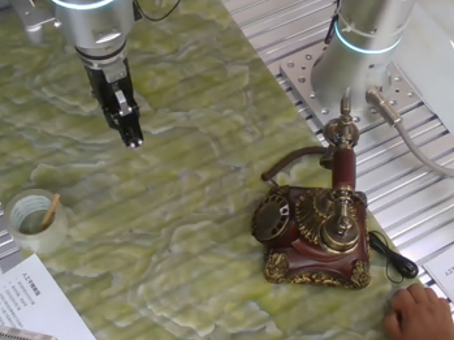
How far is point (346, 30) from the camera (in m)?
1.073
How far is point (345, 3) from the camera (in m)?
1.045
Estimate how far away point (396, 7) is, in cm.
99.2
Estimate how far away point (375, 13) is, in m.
1.007
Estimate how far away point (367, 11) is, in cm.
101.0
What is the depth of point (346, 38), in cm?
108.5
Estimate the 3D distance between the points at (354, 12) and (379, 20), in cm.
4.5
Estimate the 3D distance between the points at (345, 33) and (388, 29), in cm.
7.8
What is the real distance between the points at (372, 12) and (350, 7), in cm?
4.4
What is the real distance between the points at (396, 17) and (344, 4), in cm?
9.4
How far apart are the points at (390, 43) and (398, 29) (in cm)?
3.3
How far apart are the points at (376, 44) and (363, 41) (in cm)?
2.5
